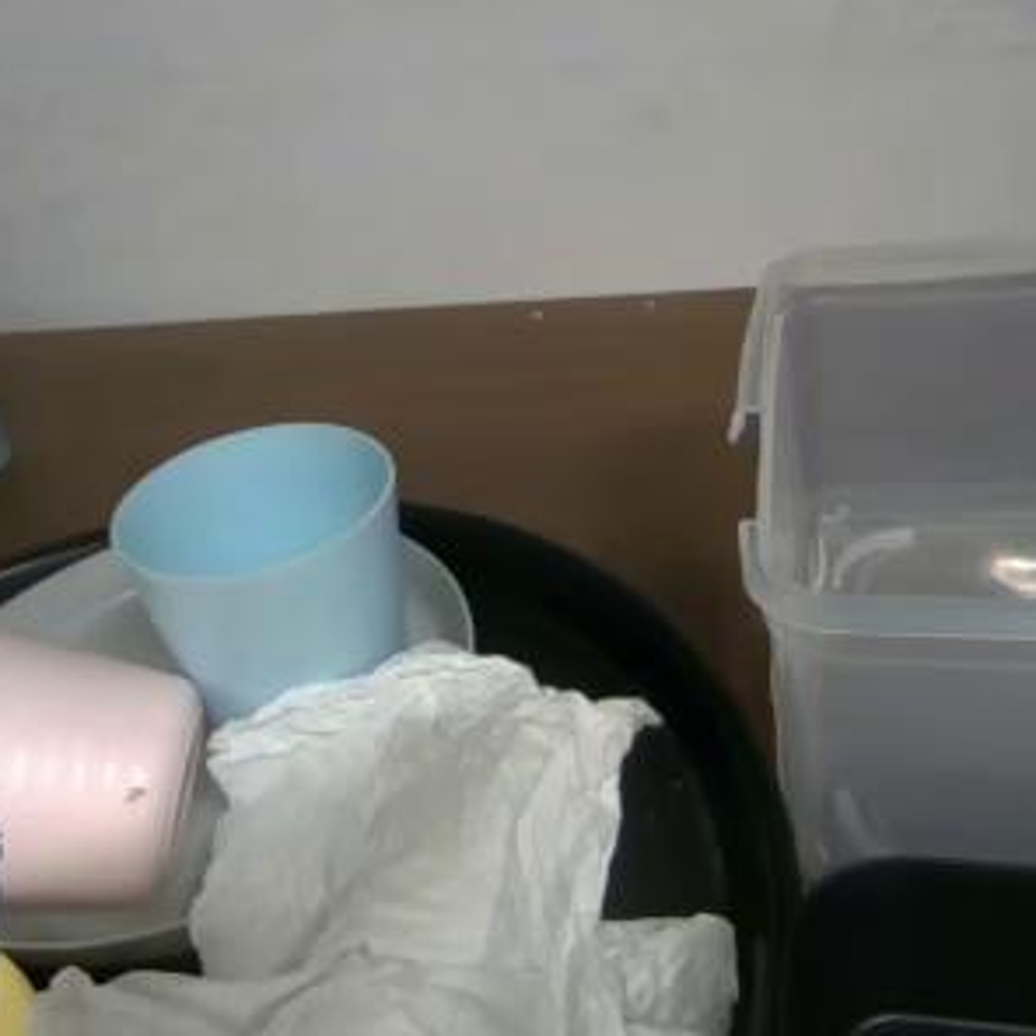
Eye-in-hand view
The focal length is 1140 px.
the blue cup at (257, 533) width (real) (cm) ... 7.1
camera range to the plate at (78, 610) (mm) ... 409
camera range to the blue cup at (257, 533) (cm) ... 34.7
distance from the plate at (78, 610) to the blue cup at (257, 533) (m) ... 0.106
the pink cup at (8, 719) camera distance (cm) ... 28.4
